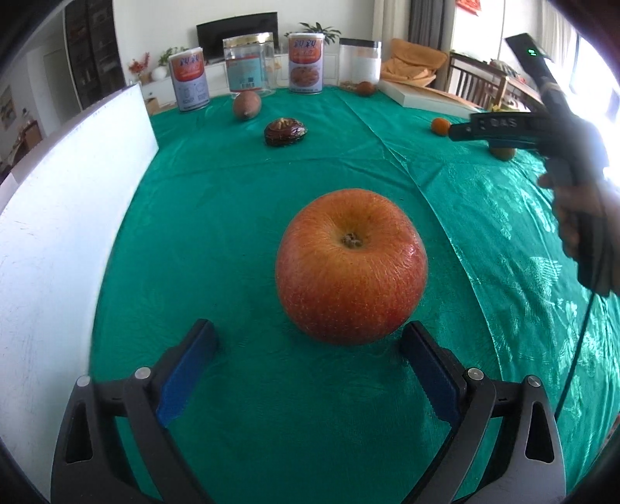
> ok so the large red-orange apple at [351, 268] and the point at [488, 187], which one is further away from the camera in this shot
The point at [488, 187]
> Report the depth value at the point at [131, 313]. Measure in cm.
12cm
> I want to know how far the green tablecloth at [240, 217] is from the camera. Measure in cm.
17cm
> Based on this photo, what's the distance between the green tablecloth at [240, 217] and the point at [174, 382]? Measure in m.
0.12m
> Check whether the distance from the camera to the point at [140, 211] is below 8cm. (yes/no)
No
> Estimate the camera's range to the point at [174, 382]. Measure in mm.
67mm
